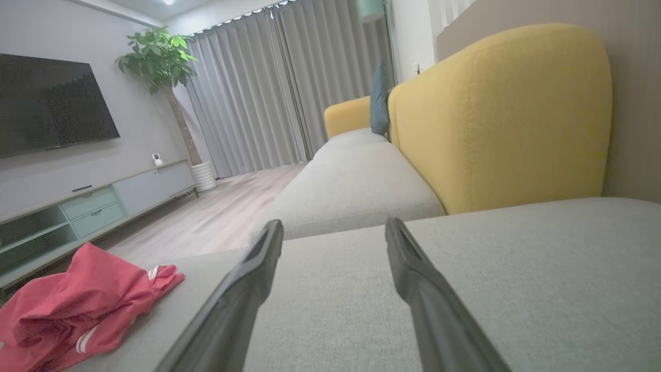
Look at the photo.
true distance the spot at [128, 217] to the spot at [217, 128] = 84.9 in
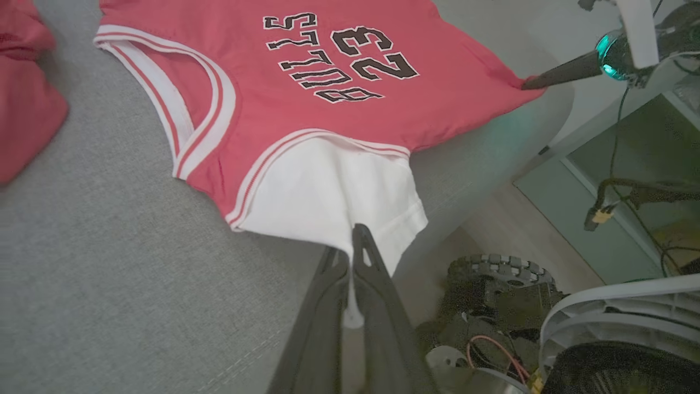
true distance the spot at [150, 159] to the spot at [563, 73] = 16.9 in
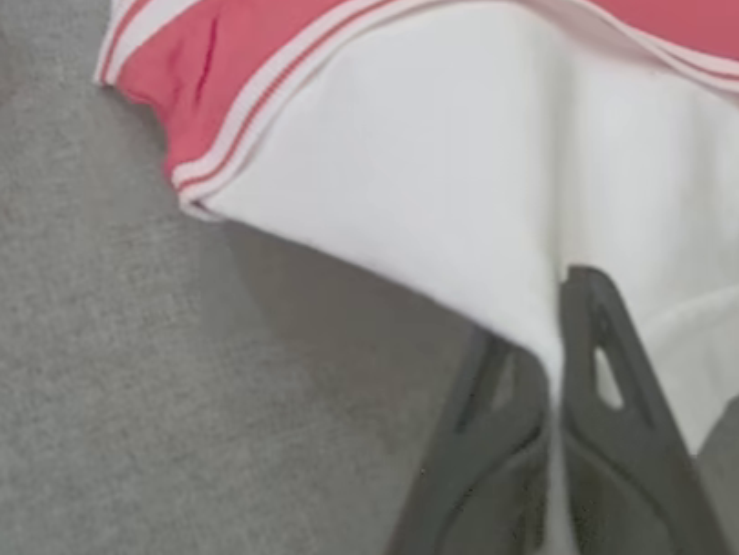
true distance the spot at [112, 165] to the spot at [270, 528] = 3.8 in
